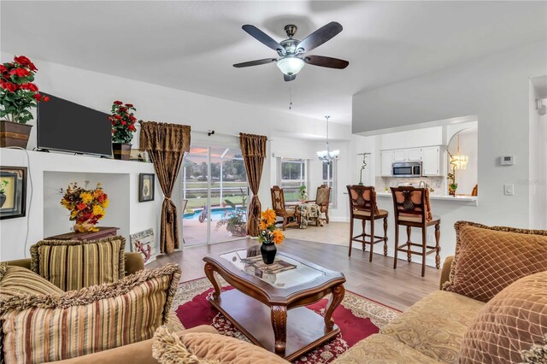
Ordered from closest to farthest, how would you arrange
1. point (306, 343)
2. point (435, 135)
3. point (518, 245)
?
1. point (518, 245)
2. point (306, 343)
3. point (435, 135)

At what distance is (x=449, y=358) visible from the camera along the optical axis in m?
1.24

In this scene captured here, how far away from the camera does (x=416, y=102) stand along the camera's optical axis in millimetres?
3994

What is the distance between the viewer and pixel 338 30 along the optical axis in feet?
6.89

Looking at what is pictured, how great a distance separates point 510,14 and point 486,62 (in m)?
0.99

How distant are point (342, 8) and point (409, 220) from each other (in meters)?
2.81

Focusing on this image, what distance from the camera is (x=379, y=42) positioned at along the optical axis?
296 cm

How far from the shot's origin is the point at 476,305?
1.61 m

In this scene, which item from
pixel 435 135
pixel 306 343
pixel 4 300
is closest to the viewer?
pixel 4 300

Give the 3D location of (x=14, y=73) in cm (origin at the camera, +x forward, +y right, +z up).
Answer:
(221, -219, 92)

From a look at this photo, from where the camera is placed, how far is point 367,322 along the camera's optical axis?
2361 mm

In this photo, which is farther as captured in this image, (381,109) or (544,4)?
(381,109)

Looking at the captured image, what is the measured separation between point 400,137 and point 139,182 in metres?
6.11

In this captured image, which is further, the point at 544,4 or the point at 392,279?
the point at 392,279

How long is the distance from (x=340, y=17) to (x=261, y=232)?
2.21 m

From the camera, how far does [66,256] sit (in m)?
1.63

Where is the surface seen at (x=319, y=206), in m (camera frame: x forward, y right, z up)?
(7.36, 1.30, -0.69)

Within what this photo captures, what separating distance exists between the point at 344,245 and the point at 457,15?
382 cm

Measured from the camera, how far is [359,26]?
2.64 meters

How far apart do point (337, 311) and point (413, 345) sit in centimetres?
126

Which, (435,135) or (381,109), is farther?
(435,135)

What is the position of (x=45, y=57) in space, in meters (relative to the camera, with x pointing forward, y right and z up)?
(3.35, -2.93, 1.60)

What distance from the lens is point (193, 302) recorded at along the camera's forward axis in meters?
2.76
